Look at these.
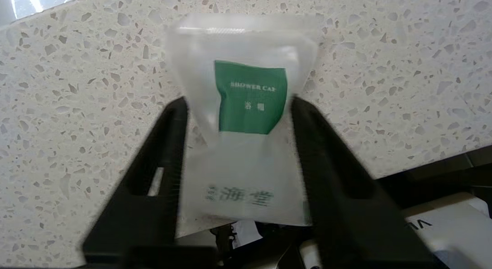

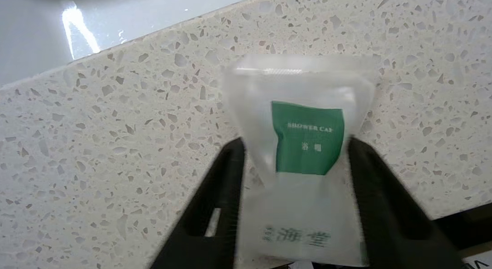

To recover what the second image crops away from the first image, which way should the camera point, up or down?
down
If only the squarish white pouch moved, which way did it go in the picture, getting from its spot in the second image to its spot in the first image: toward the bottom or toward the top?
toward the top
